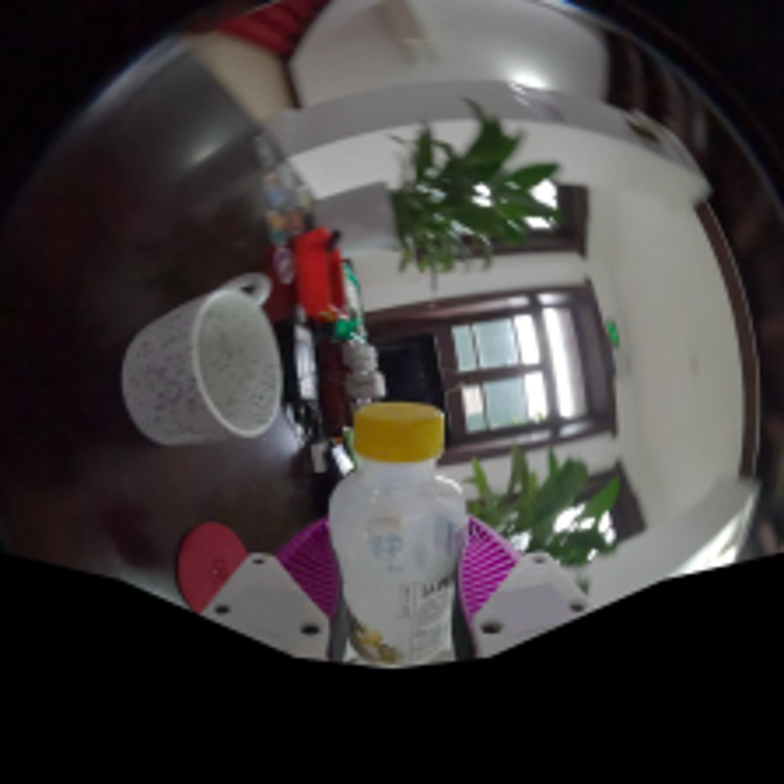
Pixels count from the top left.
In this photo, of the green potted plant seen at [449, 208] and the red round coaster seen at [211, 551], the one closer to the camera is the red round coaster.
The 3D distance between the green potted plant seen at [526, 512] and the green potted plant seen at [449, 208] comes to 60.2 cm.
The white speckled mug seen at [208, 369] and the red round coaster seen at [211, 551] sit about 14.4 cm from each other.
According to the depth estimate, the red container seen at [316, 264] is 42.1 cm from the camera.
